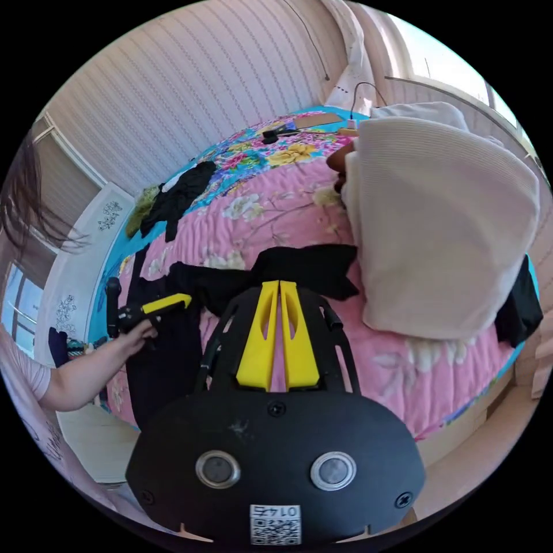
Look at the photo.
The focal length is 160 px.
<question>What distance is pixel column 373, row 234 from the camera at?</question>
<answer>About 0.185 m.</answer>
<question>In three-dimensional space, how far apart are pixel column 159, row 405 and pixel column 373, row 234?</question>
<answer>About 0.637 m.</answer>
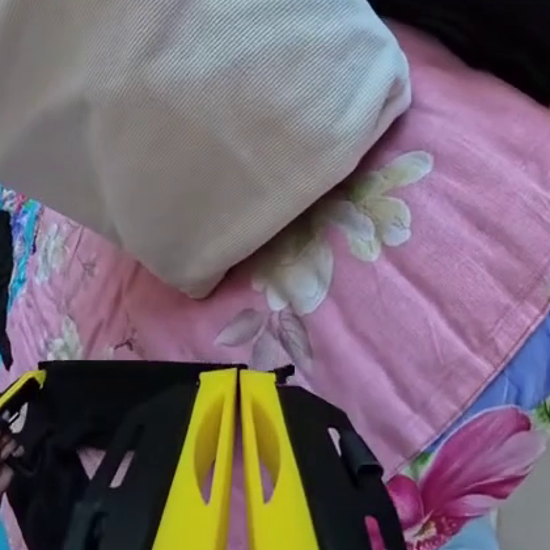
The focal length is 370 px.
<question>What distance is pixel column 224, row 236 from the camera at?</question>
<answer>About 0.316 m.</answer>
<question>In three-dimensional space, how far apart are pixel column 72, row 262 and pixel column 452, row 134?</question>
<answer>About 0.628 m.</answer>
